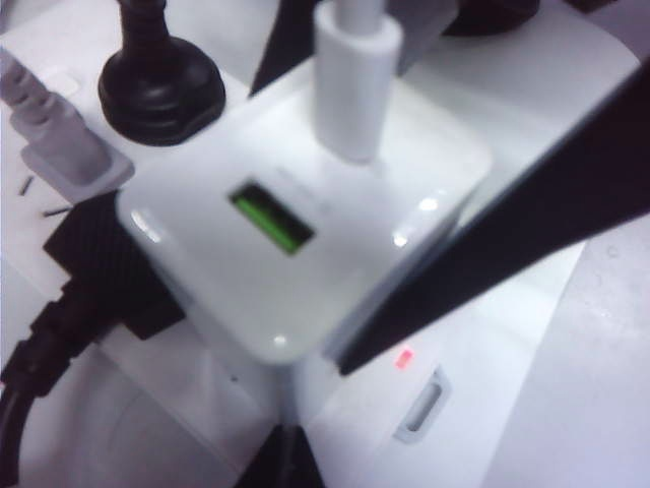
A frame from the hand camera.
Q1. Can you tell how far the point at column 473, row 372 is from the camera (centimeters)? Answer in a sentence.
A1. The z-distance from the camera to the point at column 473, row 372 is 14.7 cm.

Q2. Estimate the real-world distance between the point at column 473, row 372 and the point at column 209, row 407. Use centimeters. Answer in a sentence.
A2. The direct distance between the point at column 473, row 372 and the point at column 209, row 407 works out to 8.2 cm.

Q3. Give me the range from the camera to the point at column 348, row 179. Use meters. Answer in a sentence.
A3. The point at column 348, row 179 sits 0.078 m from the camera.

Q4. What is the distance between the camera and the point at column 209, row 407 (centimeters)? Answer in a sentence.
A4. From where the picture was taken, the point at column 209, row 407 is about 13.4 cm away.

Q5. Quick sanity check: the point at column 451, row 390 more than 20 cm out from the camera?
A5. Nope

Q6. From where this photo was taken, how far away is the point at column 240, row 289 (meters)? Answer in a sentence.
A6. The point at column 240, row 289 appears at a camera distance of 0.068 m.

